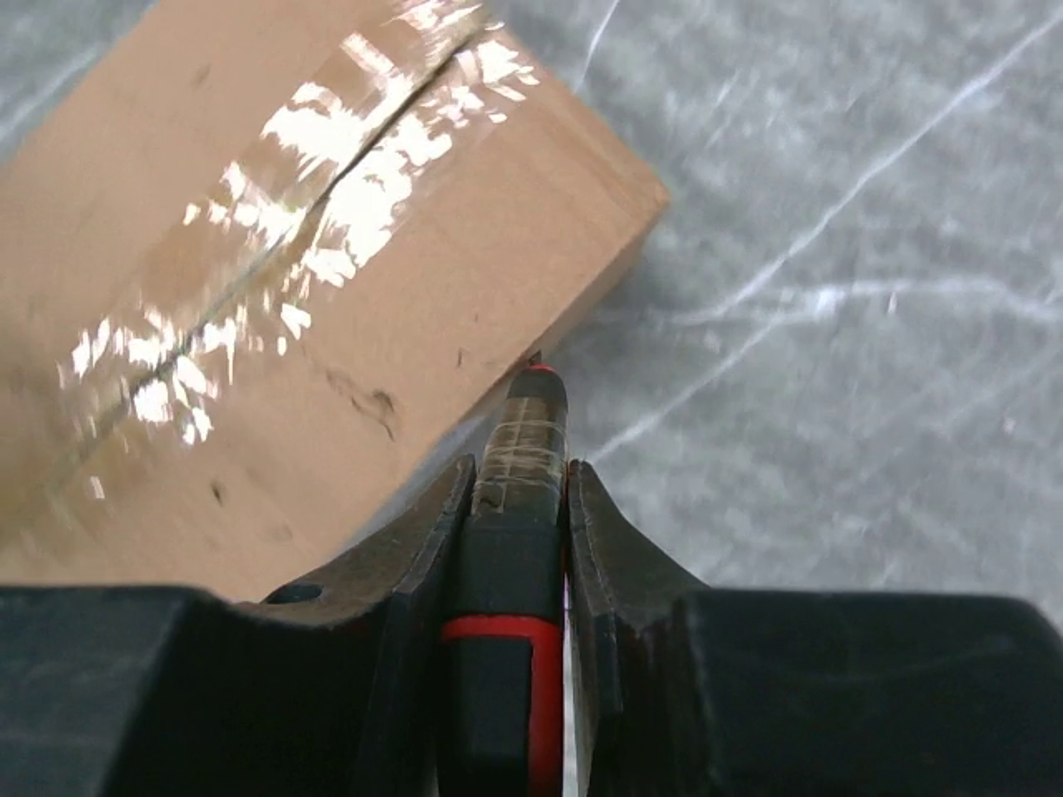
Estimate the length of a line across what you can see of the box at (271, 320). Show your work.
True size ≈ 15.8 cm
Edges: (59, 108), (416, 465)
Size in the image = √((416 - 59)² + (465 - 108)²) = 505 px
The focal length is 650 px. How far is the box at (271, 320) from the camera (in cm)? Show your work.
Depth = focal length × true size / size in the image = 650 × 15.8 / 505 = 20.3 cm
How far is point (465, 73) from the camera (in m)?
0.199
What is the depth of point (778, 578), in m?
0.299
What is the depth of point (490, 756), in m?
0.098
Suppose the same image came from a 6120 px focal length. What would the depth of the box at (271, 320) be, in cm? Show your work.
Depth = focal length × true size / size in the image = 6120 × 15.8 / 505 = 191.5 cm
